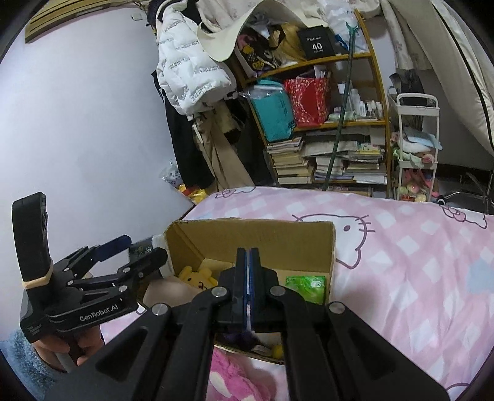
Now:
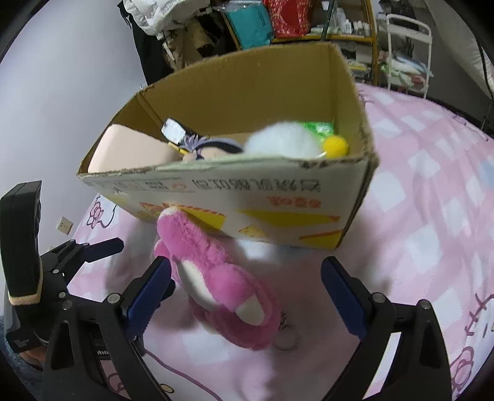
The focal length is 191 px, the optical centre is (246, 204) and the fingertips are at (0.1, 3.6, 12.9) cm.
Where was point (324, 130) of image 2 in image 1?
[316, 284]
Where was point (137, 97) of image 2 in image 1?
[173, 226]
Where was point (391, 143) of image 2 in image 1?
[379, 279]
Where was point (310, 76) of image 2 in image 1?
[314, 243]
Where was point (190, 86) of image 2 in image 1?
[220, 231]
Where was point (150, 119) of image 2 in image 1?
[186, 246]
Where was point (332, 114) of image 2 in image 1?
[329, 269]
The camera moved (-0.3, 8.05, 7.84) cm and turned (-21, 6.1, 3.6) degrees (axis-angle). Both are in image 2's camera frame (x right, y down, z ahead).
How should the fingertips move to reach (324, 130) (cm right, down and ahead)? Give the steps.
Same point in image 1: (316, 284)
Lens distortion: too large to triangulate
Depth ≈ 15.9 cm
Right of the camera ≈ 7.4 cm
Down from the camera ≈ -7.1 cm
Offset = (right, down, depth) - fingertips = (7.4, -7.1, 15.9) - (0.1, 3.6, 12.9) = (7.3, -10.7, 3.0) cm
Between the fingers? no
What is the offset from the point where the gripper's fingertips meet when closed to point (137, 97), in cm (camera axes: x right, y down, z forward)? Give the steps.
Same point in image 1: (173, 226)
Lens distortion: too large to triangulate
Depth ≈ 19.6 cm
Right of the camera ≈ -14.6 cm
Down from the camera ≈ -14.4 cm
Offset = (right, down, depth) - fingertips = (-14.6, -14.4, 19.6) - (0.1, 3.6, 12.9) = (-14.7, -18.0, 6.7) cm
Between the fingers? no
